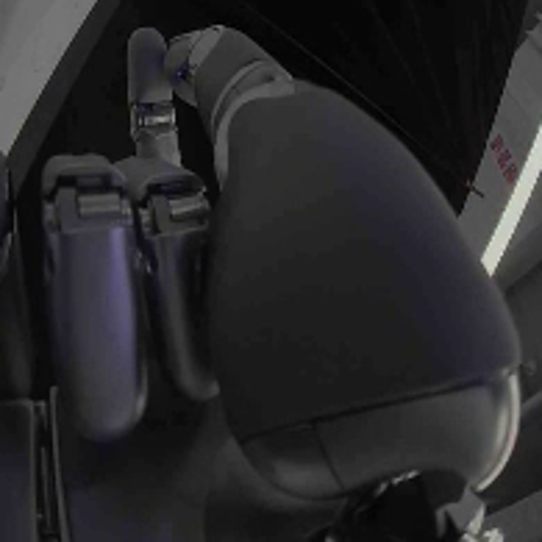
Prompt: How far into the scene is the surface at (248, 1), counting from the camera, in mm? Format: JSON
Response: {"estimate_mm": 721}

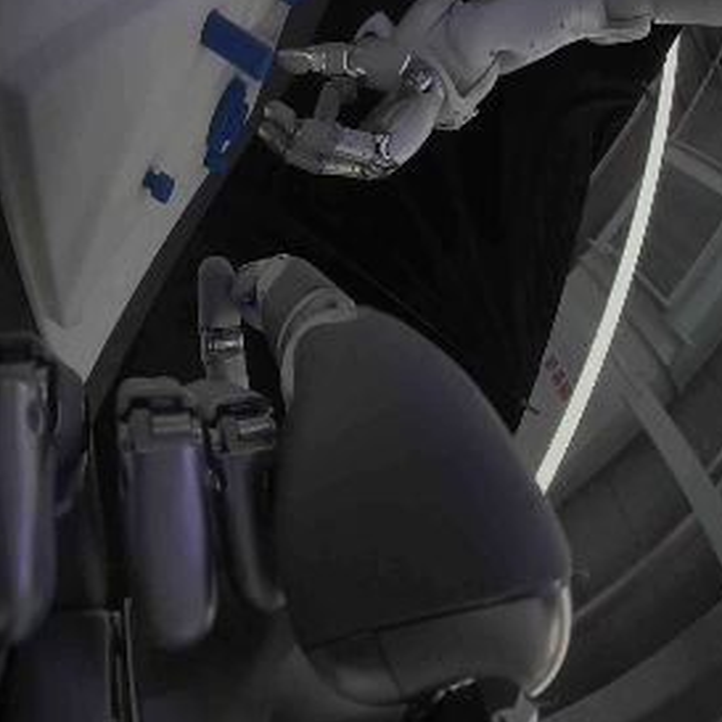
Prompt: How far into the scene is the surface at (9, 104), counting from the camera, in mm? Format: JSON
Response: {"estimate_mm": 51}

